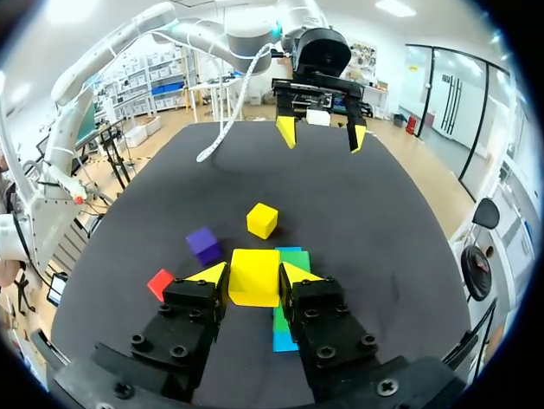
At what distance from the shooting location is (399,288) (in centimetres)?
18.3

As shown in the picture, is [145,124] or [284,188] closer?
[284,188]

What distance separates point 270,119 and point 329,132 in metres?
2.62

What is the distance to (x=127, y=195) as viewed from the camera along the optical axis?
0.952ft

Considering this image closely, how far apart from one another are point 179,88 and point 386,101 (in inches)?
199.28

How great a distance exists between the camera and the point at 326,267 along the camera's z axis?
8.38 inches

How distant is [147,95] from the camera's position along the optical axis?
285.2 cm

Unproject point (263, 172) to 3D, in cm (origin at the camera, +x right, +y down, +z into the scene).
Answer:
(-1.7, -6.3, 35.2)

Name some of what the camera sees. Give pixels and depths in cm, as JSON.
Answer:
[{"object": "yellow cube", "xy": [253, 276], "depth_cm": 9.9}]

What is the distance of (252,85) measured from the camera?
334.3 cm

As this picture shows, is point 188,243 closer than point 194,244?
No

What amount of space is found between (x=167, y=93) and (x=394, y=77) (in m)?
5.64

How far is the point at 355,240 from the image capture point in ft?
0.80

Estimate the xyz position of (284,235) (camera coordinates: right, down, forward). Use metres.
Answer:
(0.018, 0.042, 0.249)

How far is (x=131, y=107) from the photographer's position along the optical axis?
2.85 metres

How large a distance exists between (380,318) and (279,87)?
32.2cm

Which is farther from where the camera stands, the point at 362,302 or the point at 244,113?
the point at 244,113

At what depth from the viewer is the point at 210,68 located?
3025 millimetres
